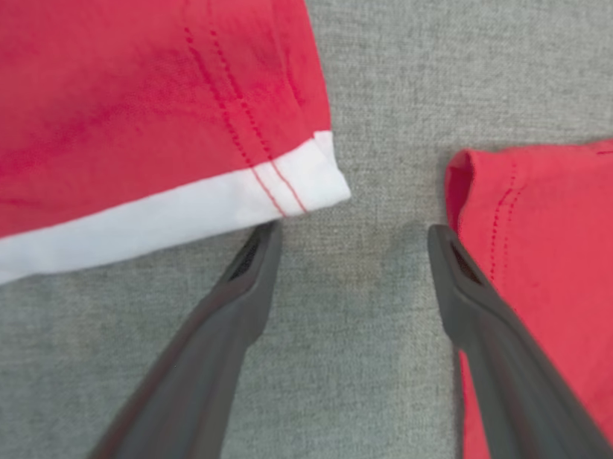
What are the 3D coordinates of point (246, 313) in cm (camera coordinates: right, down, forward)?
(-1.3, 1.8, 8.0)

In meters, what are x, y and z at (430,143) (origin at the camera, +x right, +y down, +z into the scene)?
(0.035, -0.025, 0.100)

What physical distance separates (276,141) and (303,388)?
72 mm

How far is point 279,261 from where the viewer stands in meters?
0.09

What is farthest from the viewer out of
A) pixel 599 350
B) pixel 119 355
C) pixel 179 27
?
pixel 599 350

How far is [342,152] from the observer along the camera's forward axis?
96mm

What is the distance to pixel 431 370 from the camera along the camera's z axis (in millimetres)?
116

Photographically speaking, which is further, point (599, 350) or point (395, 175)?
point (599, 350)

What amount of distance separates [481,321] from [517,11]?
0.09 m

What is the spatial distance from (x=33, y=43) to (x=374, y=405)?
0.418 ft

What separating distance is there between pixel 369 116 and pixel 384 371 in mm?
77

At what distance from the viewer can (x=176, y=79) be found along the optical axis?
0.258 ft

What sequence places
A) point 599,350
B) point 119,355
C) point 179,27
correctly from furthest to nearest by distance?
point 599,350
point 119,355
point 179,27

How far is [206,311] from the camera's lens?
0.08m

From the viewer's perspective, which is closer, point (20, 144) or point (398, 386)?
point (20, 144)

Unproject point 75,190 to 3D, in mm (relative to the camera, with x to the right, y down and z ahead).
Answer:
(-49, -8, 80)

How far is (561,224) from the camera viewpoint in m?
0.11

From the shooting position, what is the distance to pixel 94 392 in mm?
98

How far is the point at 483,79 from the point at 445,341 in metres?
0.08

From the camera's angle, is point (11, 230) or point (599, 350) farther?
point (599, 350)

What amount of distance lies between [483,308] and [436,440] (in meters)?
0.08

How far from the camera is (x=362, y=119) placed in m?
0.10

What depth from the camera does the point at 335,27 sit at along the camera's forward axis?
0.297 feet
